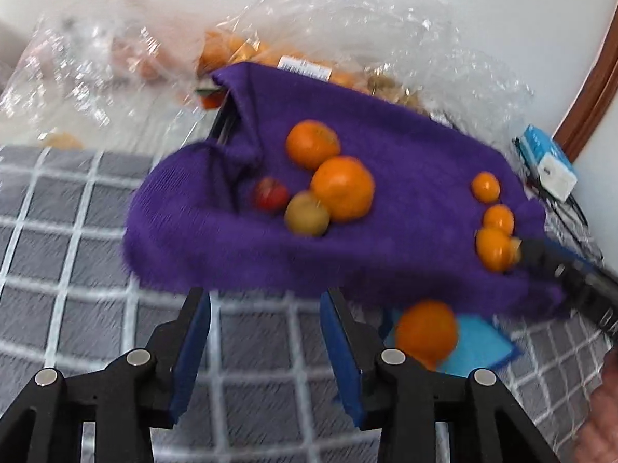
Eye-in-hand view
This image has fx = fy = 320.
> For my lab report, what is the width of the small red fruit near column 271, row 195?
Probably around 2.3 cm.
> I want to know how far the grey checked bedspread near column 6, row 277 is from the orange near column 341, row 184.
Straight line: 20.9 cm.
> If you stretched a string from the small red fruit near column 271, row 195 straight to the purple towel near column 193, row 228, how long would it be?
It's about 6.2 cm.
